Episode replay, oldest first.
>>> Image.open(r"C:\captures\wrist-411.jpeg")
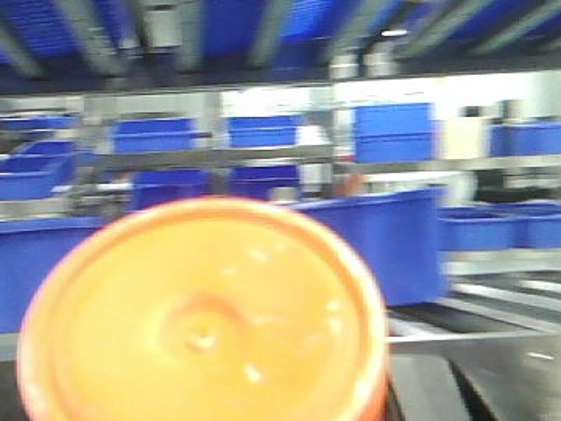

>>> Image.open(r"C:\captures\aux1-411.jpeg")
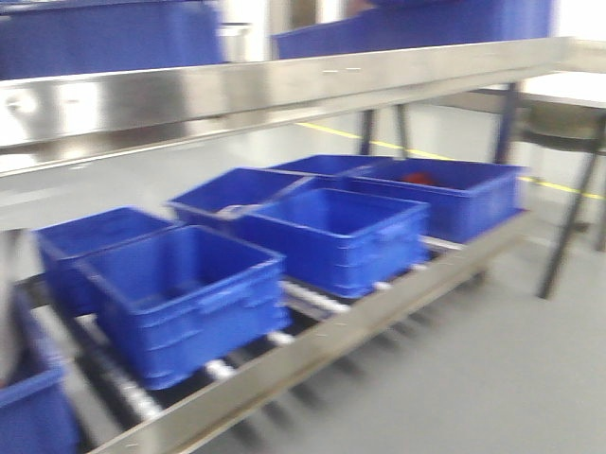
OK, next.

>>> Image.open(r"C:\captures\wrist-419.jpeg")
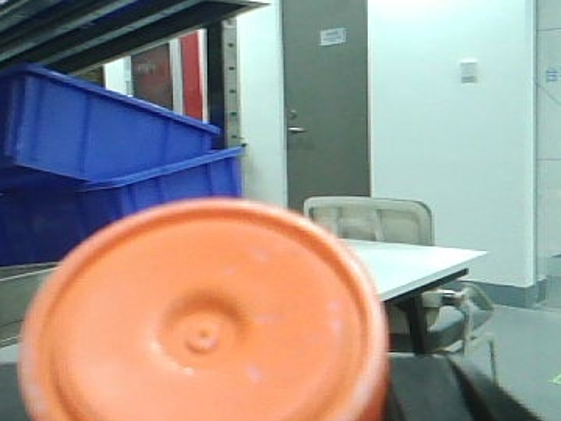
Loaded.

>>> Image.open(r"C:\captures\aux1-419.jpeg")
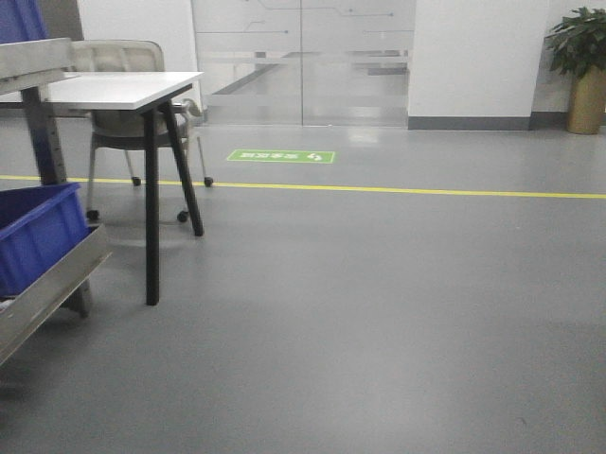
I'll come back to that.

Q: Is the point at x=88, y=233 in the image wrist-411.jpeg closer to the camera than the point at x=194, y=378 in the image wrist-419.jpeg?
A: No.
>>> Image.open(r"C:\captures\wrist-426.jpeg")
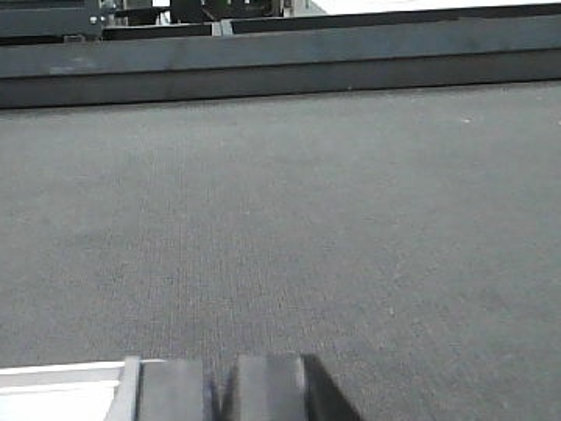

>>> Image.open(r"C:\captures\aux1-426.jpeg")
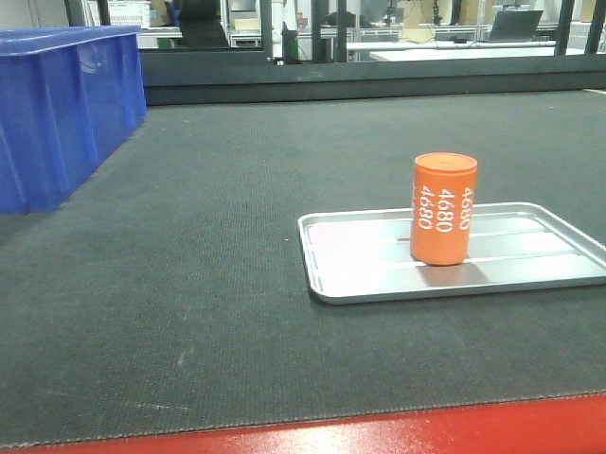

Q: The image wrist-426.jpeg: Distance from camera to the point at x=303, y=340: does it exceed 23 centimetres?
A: Yes.
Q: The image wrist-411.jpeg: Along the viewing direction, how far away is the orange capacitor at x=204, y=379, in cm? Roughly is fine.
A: Approximately 9 centimetres.
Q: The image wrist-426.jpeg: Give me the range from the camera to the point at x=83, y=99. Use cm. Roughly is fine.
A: Approximately 99 centimetres.
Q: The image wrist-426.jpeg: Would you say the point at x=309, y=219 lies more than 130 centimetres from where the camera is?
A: No.
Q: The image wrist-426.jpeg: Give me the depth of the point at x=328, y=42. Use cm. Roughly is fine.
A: Approximately 99 centimetres.
